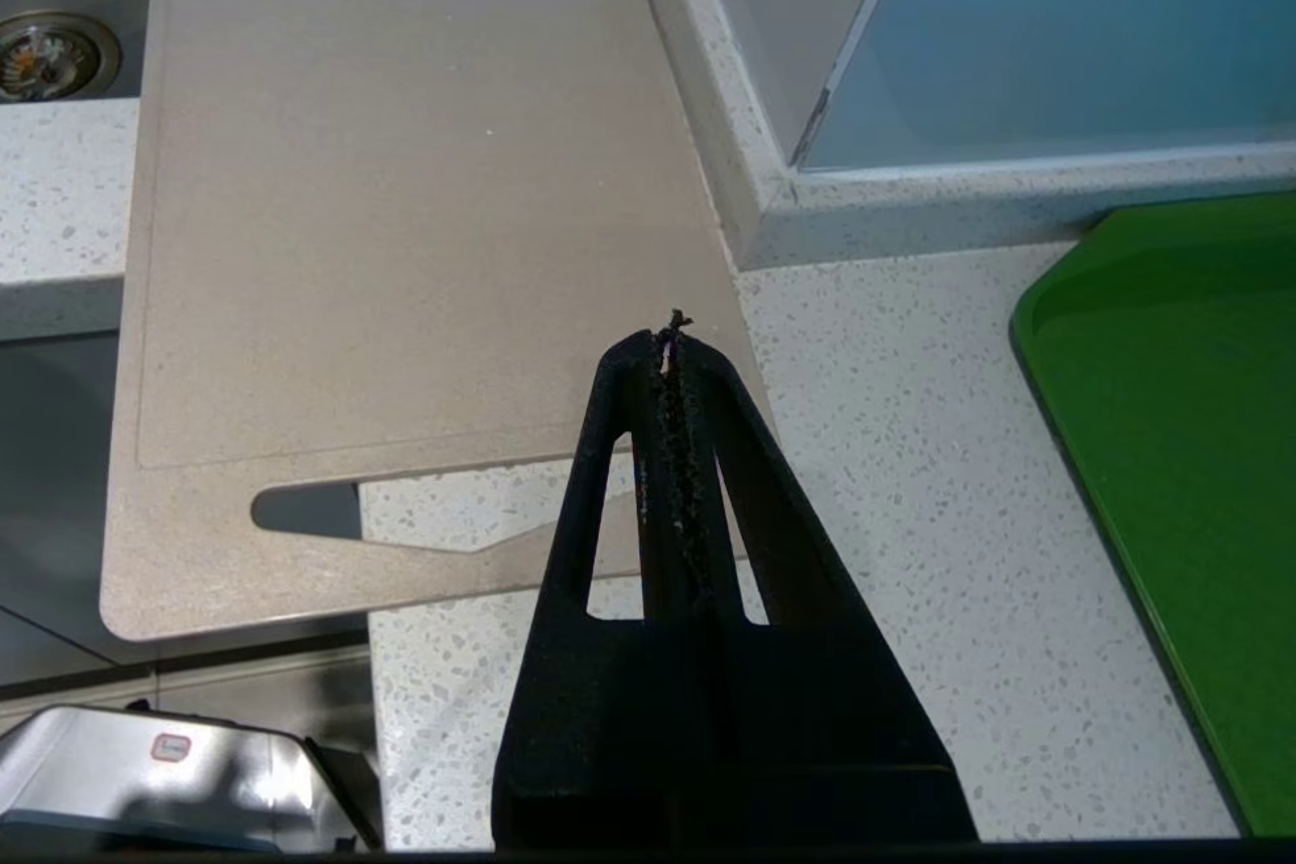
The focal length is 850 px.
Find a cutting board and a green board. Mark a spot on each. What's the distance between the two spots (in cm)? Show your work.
Cutting board: pixel (425, 215), depth ≈ 36.0 cm
Green board: pixel (1221, 325), depth ≈ 39.5 cm
Difference in the image plane ≈ 37.3 cm
Depth difference = 39.5 − 36.0 = 3.5 cm
Distance = √(difference in the image plane² + depth difference²) = √(37.3² + 3.5²) = 37.5 cm
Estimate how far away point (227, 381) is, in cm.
31.5
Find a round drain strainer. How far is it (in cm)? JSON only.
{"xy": [44, 57], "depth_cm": 64.5}
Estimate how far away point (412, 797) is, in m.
0.26
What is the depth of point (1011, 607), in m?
0.32
